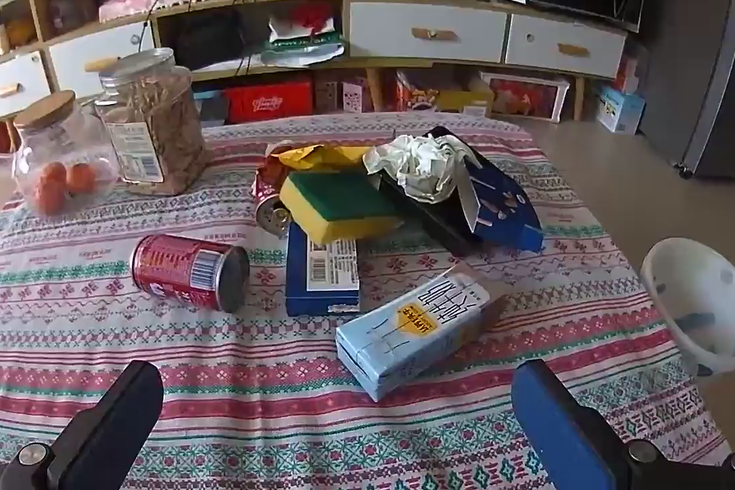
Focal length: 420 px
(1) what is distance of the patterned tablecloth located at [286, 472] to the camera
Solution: 24.1 cm.
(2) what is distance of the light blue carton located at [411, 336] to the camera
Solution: 27.4 cm.
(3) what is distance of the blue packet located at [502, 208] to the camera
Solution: 34.9 cm.
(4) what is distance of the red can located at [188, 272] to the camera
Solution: 30.5 cm.
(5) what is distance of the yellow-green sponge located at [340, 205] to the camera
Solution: 34.9 cm.
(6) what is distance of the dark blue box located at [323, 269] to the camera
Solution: 34.3 cm.
